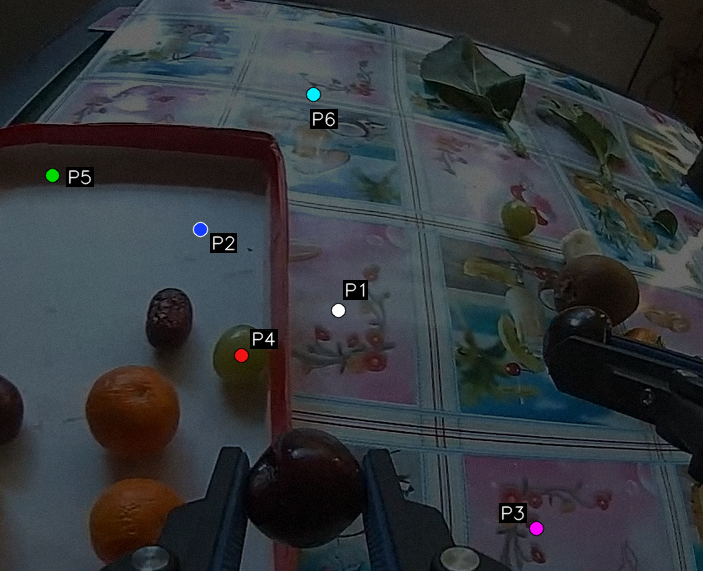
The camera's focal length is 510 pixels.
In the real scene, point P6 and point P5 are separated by 231 millimetres, point to point.
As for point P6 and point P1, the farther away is point P6.
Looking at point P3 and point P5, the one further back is point P5.
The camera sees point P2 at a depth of 279 millimetres.
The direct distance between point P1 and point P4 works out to 70 millimetres.
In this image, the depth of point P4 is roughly 208 millimetres.
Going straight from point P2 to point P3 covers 234 millimetres.
